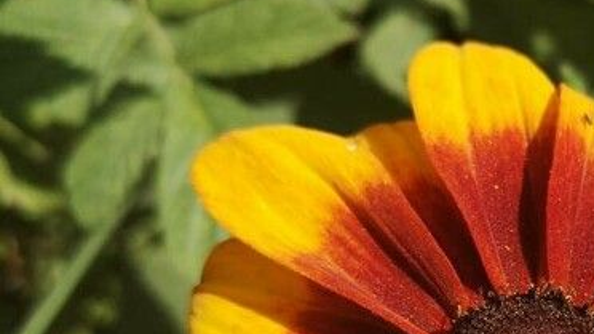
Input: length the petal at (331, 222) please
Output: 3.3 cm or so.
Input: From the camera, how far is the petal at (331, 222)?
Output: The camera is 22.6 cm from the petal at (331, 222).
